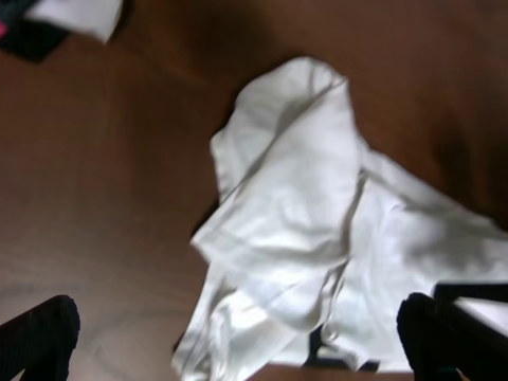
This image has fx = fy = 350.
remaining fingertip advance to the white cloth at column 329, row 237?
19.7 centimeters forward.
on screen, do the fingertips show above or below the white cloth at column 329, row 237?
Below.
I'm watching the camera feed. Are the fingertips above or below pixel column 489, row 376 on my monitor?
Above.
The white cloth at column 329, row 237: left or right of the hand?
Right.
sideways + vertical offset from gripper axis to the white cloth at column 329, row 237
8.3 centimeters right / 10.6 centimeters down.
